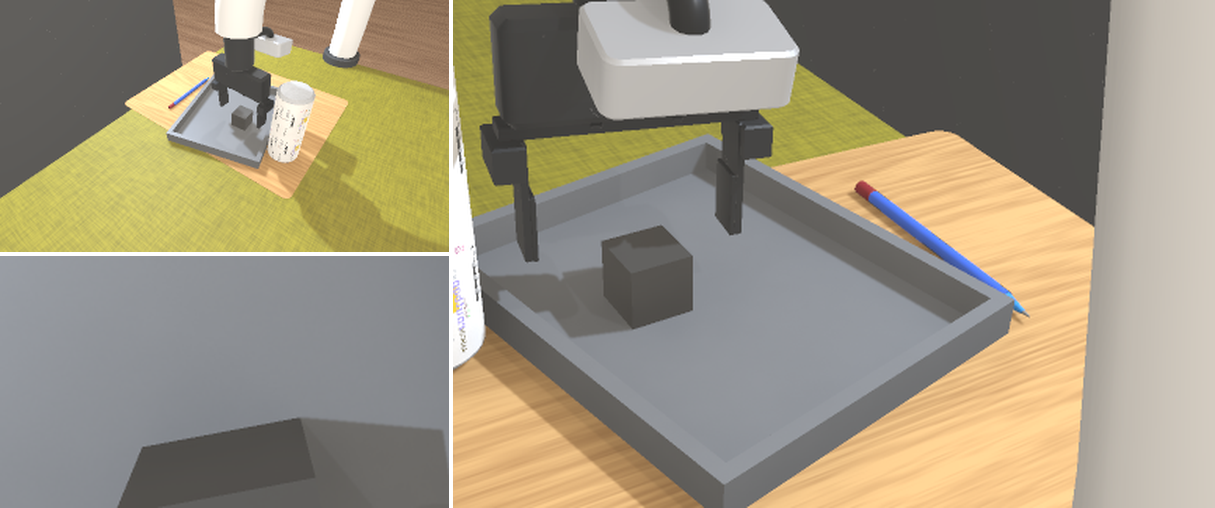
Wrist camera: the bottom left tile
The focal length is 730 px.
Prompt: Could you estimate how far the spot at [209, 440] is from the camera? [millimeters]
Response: 134 millimeters, roughly.

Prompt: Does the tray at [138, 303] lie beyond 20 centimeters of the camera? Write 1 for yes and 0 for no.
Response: 0

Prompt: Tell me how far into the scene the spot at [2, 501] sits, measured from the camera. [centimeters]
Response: 14.2 centimeters or so.

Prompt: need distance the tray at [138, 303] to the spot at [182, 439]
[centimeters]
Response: Best guess: 2.7 centimeters.

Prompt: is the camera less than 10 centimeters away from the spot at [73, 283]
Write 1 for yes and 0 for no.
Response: 0

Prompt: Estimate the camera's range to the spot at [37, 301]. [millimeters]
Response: The spot at [37, 301] sits about 132 millimeters away.

